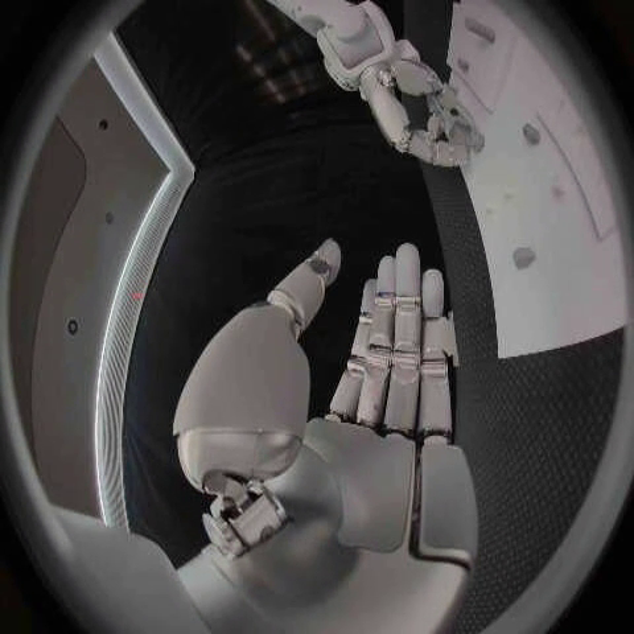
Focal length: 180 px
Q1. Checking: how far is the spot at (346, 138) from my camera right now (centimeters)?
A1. 108.9 centimeters

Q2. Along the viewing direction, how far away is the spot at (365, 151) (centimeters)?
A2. 96.5 centimeters

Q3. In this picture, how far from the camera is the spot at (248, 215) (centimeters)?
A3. 102.3 centimeters

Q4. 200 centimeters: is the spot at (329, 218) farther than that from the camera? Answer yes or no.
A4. no

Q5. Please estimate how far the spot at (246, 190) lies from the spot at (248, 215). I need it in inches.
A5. 9.9 inches

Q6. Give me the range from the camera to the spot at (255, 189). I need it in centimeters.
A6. 110.1 centimeters

